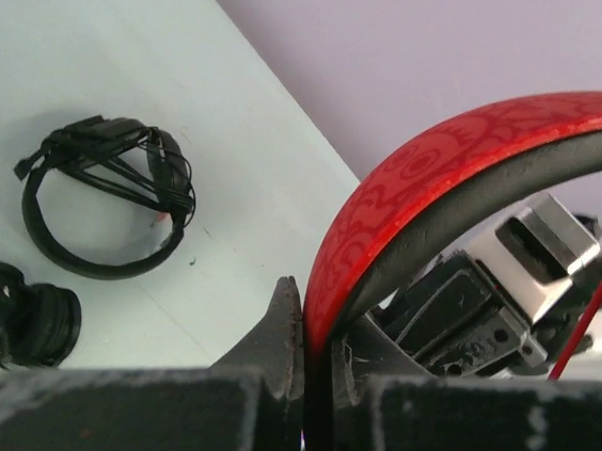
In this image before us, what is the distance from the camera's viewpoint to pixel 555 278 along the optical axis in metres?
0.24

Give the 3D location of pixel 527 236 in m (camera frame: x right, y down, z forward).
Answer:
(0.122, 0.006, 0.239)

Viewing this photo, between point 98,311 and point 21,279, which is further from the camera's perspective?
point 98,311

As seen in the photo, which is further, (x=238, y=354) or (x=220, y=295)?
(x=220, y=295)

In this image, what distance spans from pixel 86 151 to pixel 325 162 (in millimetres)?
407

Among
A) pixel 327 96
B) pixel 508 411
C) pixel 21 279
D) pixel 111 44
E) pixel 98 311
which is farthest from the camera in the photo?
pixel 327 96

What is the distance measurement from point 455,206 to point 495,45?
25.71 inches

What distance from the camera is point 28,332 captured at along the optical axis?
0.38 m

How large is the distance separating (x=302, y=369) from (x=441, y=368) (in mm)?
211

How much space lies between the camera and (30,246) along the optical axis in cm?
46.1

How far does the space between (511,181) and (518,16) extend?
2.102 ft

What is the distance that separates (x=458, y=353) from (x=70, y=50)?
1.869ft

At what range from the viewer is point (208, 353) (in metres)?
0.53

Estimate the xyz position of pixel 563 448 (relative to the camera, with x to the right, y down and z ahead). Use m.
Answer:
(0.018, 0.015, 0.030)

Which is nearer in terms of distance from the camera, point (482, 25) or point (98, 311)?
point (98, 311)

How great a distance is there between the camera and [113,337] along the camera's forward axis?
18.56 inches

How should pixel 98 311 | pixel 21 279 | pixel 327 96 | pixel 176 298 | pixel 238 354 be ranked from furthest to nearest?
1. pixel 327 96
2. pixel 176 298
3. pixel 98 311
4. pixel 21 279
5. pixel 238 354

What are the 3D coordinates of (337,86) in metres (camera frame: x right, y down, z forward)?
(0.065, -0.240, 0.795)

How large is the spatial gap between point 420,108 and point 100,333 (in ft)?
1.85

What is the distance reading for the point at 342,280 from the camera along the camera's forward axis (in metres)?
0.09

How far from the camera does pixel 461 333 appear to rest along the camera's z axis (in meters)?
0.26

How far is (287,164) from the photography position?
2.392 ft

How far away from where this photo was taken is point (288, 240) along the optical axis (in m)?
0.67
